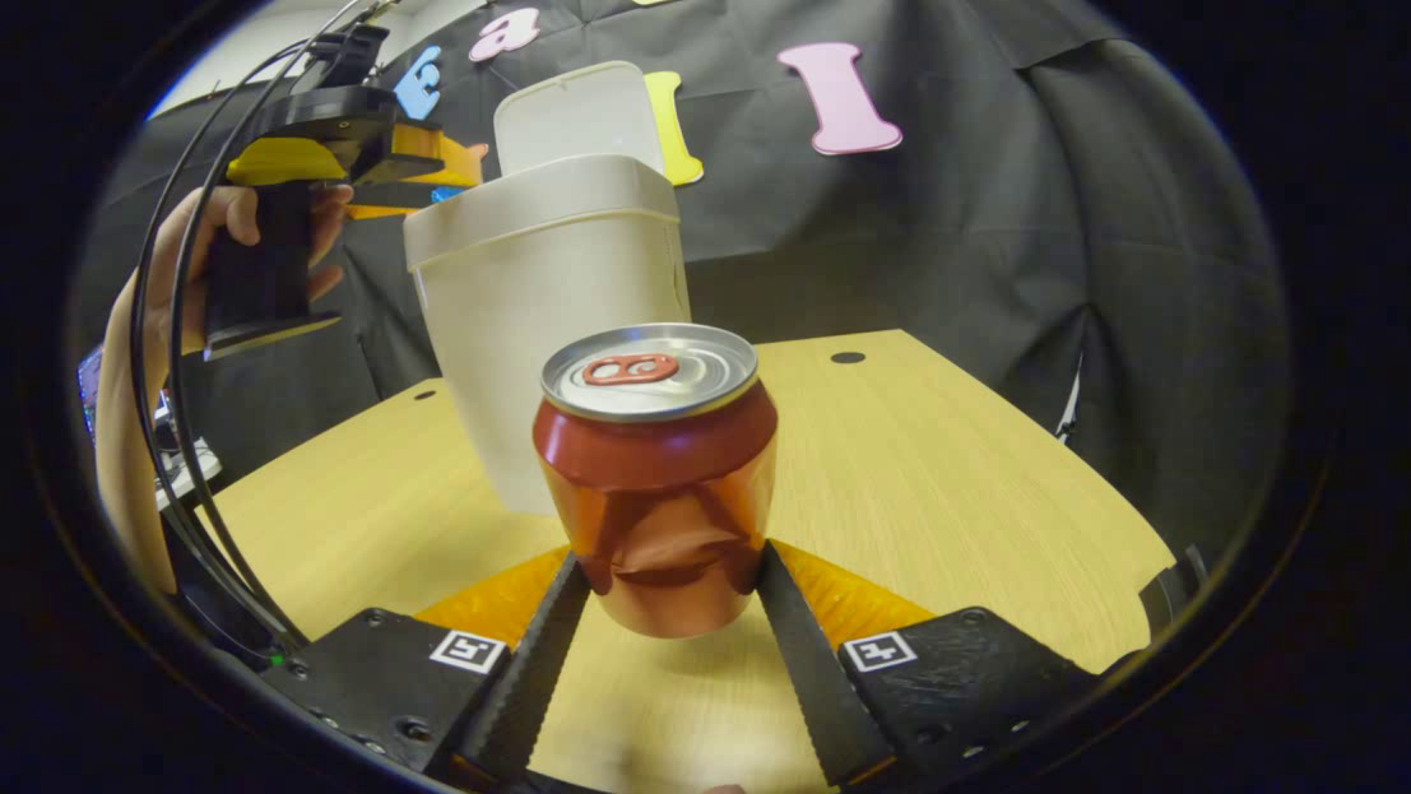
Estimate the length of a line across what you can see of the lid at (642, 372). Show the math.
True span ≈ 5.2 cm
Edges: (542, 379), (756, 365)
Span in pixels = √((756 − 542)² + (379 − 365)²) = 214 px
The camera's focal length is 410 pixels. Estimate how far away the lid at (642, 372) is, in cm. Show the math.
Depth = focal length × true span ÷ span in pixels = 410 × 5.2 ÷ 214 = 10.0 cm
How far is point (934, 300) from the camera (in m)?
0.615
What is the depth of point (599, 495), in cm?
8.5
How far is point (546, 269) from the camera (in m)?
0.248
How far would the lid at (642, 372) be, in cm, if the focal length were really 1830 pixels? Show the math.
Depth = focal length × true span ÷ span in pixels = 1830 × 5.2 ÷ 214 = 44.5 cm
